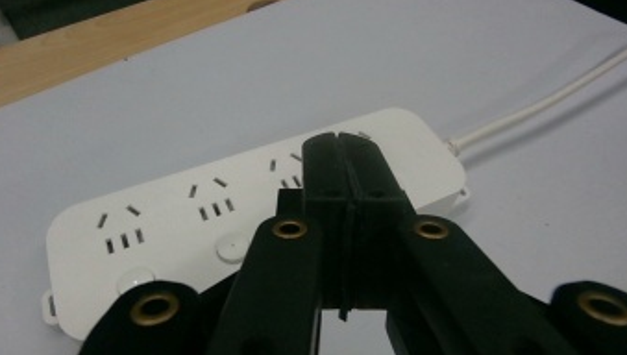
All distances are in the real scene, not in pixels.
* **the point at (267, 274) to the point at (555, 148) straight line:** 0.28m
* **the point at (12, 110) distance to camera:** 0.26m
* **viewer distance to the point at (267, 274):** 0.06m
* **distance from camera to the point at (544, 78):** 0.33m
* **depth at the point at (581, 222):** 0.24m
